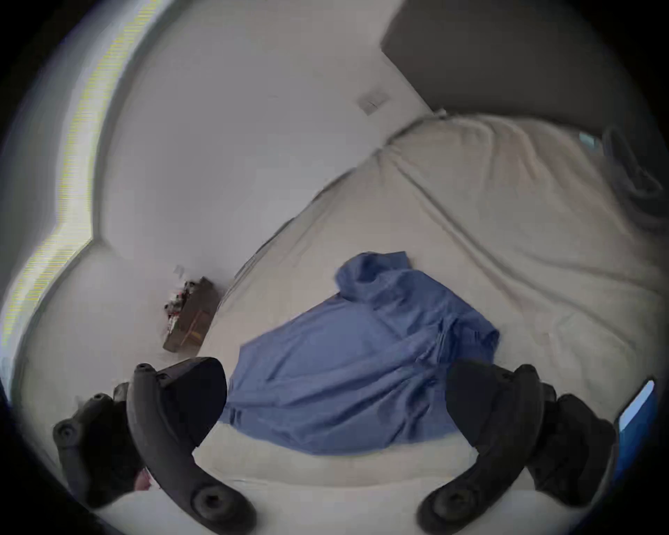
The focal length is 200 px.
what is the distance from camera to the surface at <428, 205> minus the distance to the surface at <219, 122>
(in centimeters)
-43.0
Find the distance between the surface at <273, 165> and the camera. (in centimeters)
111.6
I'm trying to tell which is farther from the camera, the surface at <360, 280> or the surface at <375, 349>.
surface at <360, 280>
